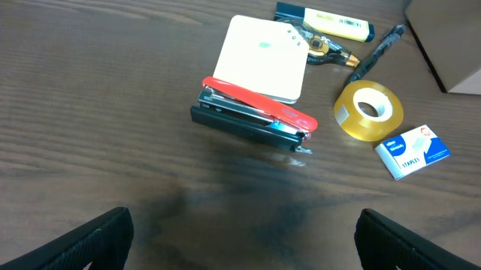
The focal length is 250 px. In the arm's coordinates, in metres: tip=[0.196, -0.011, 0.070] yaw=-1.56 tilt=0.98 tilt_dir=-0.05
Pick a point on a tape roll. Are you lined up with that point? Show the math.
Tape roll: pixel (368, 127)
Spot straight below the gripper: (230, 244)
Gap right in the image ≈ 0.113 m
Gap up in the image ≈ 0.090 m
Image right, in the arm's axes = (cos(yaw), sin(yaw)) = (cos(-1.56), sin(-1.56)) = (0.011, -1.000)
Image up, in the arm's axes = (-sin(yaw), cos(yaw)) = (1.000, 0.011)
Move = gap right · image right + gap up · image up = 0.113 · (0.011, -1.000) + 0.090 · (1.000, 0.011) = (0.091, -0.112) m
New position = tip + move = (0.196, -0.011) + (0.091, -0.112) = (0.287, -0.123) m
Distance to move = √(0.091² + (-0.112)²) = 0.144 m
Lined up (within 0.02 m)? 0.144 ≥ 0.02, so no
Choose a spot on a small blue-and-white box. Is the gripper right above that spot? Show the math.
Small blue-and-white box: pixel (413, 149)
Spot straight below the gripper: (230, 244)
Gap right in the image ≈ 0.148 m
Gap up in the image ≈ 0.071 m
Image right, in the arm's axes = (cos(yaw), sin(yaw)) = (cos(-1.56), sin(-1.56)) = (0.011, -1.000)
Image up, in the arm's axes = (-sin(yaw), cos(yaw)) = (1.000, 0.011)
Move = gap right · image right + gap up · image up = 0.148 · (0.011, -1.000) + 0.071 · (1.000, 0.011) = (0.073, -0.147) m
New position = tip + move = (0.196, -0.011) + (0.073, -0.147) = (0.269, -0.158) m
Distance to move = √(0.073² + (-0.147)²) = 0.164 m
Lined up (within 0.02 m)? 0.164 ≥ 0.02, so no
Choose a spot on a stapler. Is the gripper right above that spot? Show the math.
Stapler: pixel (233, 109)
Spot straight below the gripper: (230, 244)
Gap right in the image ≈ -0.001 m
Gap up in the image ≈ 0.099 m
Image right, in the arm's axes = (cos(yaw), sin(yaw)) = (cos(-1.56), sin(-1.56)) = (0.011, -1.000)
Image up, in the arm's axes = (-sin(yaw), cos(yaw)) = (1.000, 0.011)
Move = gap right · image right + gap up · image up = -0.001 · (0.011, -1.000) + 0.099 · (1.000, 0.011) = (0.099, 0.002) m
New position = tip + move = (0.196, -0.011) + (0.099, 0.002) = (0.295, -0.009) m
Distance to move = √(0.099² + 0.002²) = 0.099 m
Lined up (within 0.02 m)? 0.099 ≥ 0.02, so no
